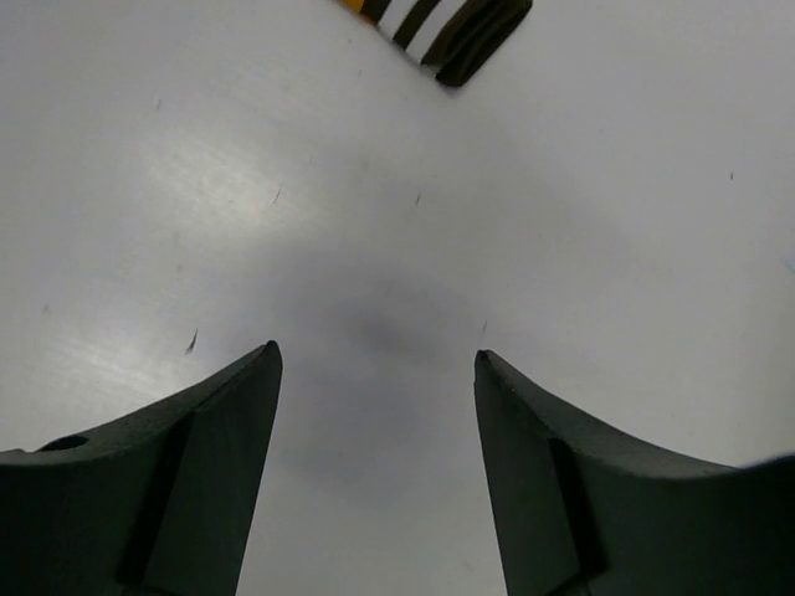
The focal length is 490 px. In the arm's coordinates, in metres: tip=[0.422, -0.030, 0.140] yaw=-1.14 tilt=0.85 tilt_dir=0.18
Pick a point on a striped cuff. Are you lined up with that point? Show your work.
Striped cuff: pixel (449, 36)
Going straight down, the gripper lands at: (323, 318)
Gap right in the picture ≈ 0.062 m
Gap up in the picture ≈ 0.152 m
Picture right, in the arm's axes = (cos(yaw), sin(yaw)) = (cos(-1.14), sin(-1.14)) = (0.418, -0.909)
Picture up, in the arm's axes = (-sin(yaw), cos(yaw)) = (0.909, 0.418)
Move = gap right × picture right + gap up × picture up = 0.062 × (0.418, -0.909) + 0.152 × (0.909, 0.418) = (0.164, 0.007) m
Target = tip + move = (0.422, -0.030) + (0.164, 0.007) = (0.586, -0.023) m
Distance to move = √(0.164² + 0.007²) = 0.164 m
Lined up (within 0.02 m)? 0.164 ≥ 0.02, so no
